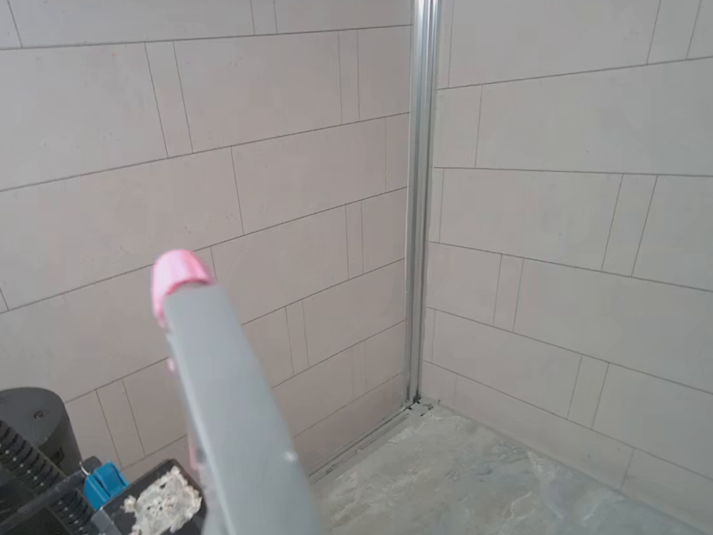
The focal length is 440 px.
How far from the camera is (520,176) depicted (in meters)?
0.758

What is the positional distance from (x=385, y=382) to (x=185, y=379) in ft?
2.990

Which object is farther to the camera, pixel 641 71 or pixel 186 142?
pixel 641 71

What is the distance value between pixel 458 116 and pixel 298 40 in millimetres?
292

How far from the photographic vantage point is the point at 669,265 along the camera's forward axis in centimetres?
66.2

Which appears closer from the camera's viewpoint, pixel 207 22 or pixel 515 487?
pixel 207 22

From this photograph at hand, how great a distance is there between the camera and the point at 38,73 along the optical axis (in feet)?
1.406

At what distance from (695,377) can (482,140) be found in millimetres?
425

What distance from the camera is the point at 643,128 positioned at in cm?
64.9

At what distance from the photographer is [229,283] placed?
637mm

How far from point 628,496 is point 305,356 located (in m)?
0.547

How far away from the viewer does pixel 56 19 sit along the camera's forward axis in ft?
1.434

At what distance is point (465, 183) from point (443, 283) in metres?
0.179

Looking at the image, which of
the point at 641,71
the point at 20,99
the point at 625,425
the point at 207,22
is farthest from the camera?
the point at 625,425

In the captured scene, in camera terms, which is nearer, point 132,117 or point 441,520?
point 132,117

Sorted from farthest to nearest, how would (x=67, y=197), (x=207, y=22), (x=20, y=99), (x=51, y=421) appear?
(x=207, y=22)
(x=67, y=197)
(x=20, y=99)
(x=51, y=421)

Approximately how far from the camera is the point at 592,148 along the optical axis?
0.688 metres

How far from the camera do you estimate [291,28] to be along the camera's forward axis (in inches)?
25.33

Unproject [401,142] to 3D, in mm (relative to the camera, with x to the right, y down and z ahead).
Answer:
(68, -198, 845)

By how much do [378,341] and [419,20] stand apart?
0.521 metres

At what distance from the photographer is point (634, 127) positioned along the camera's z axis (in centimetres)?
65.4

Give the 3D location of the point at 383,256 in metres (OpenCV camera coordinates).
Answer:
(0.042, -0.013, 0.871)

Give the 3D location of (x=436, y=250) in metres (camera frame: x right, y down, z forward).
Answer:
(0.141, -0.021, 0.891)
